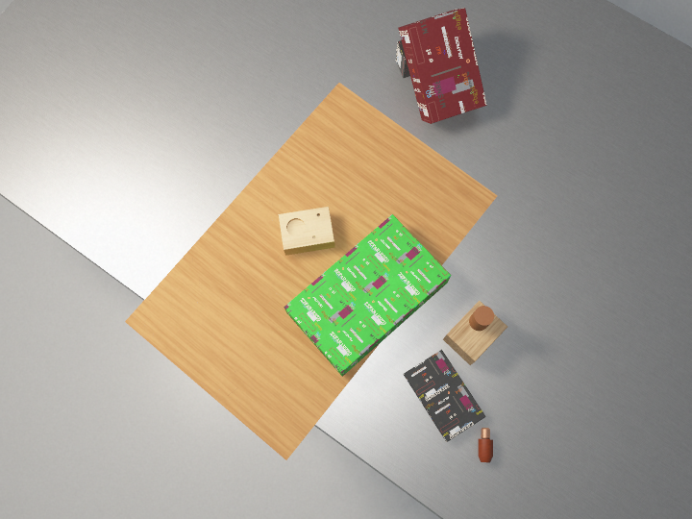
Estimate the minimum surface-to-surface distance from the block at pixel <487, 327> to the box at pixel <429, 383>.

~1.3 cm.

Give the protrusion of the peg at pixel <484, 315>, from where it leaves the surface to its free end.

~4.0 cm.

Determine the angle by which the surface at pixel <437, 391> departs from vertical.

~90 deg.

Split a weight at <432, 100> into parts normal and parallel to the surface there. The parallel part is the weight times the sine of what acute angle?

~34 deg.

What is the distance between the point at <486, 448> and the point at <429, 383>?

~10.3 cm.

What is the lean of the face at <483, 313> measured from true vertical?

~90 deg.

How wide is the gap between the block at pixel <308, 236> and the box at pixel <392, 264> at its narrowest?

~2.6 cm.

